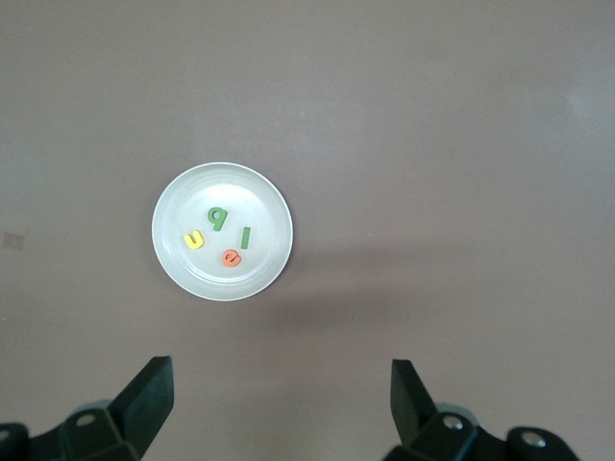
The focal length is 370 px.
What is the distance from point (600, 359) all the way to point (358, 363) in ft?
1.259

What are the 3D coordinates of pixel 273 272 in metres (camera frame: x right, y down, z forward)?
(-0.053, 0.058, 0.538)

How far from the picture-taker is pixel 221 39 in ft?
1.695

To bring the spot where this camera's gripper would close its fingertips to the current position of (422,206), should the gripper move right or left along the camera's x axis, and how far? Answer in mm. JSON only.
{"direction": "right", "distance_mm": 177}

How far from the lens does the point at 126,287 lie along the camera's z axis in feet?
1.831

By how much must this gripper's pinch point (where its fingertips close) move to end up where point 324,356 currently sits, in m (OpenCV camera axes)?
(0.033, 0.134, 0.413)

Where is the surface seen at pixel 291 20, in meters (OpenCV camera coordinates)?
(-0.026, -0.295, 0.515)

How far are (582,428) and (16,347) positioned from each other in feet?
2.971

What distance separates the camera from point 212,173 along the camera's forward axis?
0.530m

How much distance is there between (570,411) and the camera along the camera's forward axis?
59.5cm

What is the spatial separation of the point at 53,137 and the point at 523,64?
0.682 meters

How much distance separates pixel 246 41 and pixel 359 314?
0.429 metres

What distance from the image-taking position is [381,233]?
55.4cm

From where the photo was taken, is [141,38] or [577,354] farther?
[577,354]

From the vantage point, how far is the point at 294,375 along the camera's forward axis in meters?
0.579

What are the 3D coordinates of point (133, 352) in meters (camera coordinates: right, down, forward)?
(-0.273, 0.187, 0.571)

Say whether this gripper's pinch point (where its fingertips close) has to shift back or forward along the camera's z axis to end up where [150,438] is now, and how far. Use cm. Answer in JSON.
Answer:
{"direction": "back", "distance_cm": 3.5}

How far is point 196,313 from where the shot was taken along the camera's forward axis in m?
0.565

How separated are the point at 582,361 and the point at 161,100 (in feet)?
2.484

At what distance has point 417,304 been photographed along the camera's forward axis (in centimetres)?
56.9

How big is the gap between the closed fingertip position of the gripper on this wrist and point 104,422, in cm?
7.6

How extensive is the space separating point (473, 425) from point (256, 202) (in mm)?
465

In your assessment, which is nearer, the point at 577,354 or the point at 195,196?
the point at 195,196

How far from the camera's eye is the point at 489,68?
1.729ft
